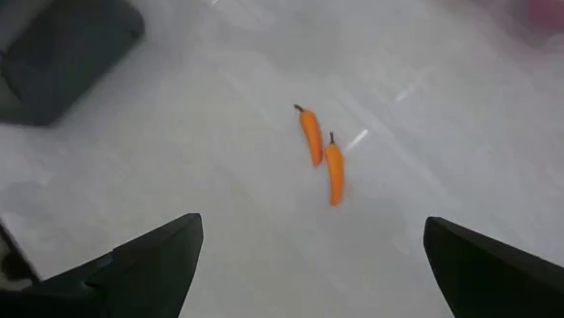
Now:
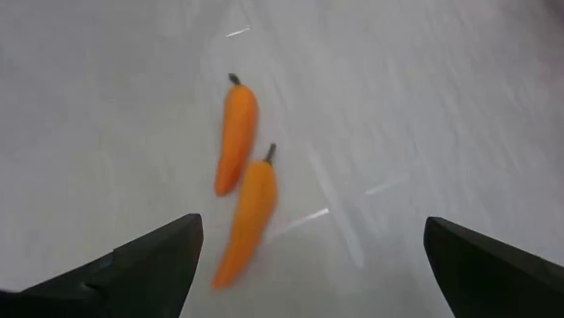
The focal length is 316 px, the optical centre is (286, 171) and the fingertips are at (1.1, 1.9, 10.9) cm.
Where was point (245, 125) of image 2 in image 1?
[314, 130]
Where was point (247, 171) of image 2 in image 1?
[326, 152]
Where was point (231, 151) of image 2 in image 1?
[314, 145]
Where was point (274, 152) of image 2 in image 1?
[333, 136]
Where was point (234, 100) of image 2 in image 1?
[305, 120]
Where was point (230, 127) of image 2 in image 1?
[308, 133]
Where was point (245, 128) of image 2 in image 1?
[315, 131]
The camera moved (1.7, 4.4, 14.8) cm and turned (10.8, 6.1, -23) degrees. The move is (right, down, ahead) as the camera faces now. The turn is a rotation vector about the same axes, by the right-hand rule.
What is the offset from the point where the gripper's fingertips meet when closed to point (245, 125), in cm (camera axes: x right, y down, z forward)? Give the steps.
Same point in image 1: (314, 130)
Lens distortion: small
Without the rotation = (314, 130) rotated by (-10.8, -6.1, 23) degrees = (283, 196)
Shift in y = 196 - 125 = 71 px
Pixels from centre = 196 - 171 = 25 px
Depth = (focal length * move down - pixels from centre * move ahead) / shift = (316 * 4.4 - 25 * 14.8) / 71 = (1390.4 - 370) / 71 = 1020.4 / 71 = 14.4 cm
Right of the camera = (x - centre x) * depth / focal length = (245 - 286) * 14.4 / 316 = -1.9 cm
Down from the camera = (y - centre y) * depth / focal length = (125 - 171) * 14.4 / 316 = -2.1 cm
From the fingertips = (right, down, depth) - fingertips = (-1.9, -2.1, 14.4) - (1.1, 1.9, 10.9) = (-3.0, -4.0, 3.5) cm
Between the fingers? no
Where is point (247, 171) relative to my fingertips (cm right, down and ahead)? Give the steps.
Same point in image 1: (326, 152)
Lens distortion: small
Without the rotation = (326, 152) rotated by (-10.8, -6.1, 23) degrees = (286, 221)
Shift in y = 221 - 171 = 50 px
Pixels from centre = 221 - 171 = 50 px
Depth = (focal length * move down - pixels from centre * move ahead) / shift = (316 * 4.4 - 50 * 14.8) / 50 = (1390.4 - 740) / 50 = 650.4 / 50 = 13.0 cm
Right of the camera = (x - centre x) * depth / focal length = (247 - 286) * 13.0 / 316 = -1.6 cm
Down from the camera = (y - centre y) * depth / focal length = (171 - 171) * 13.0 / 316 = 0.0 cm
From the fingertips = (right, down, depth) - fingertips = (-1.6, 0.0, 13.0) - (1.1, 1.9, 10.9) = (-2.7, -1.9, 2.1) cm
Between the fingers? no
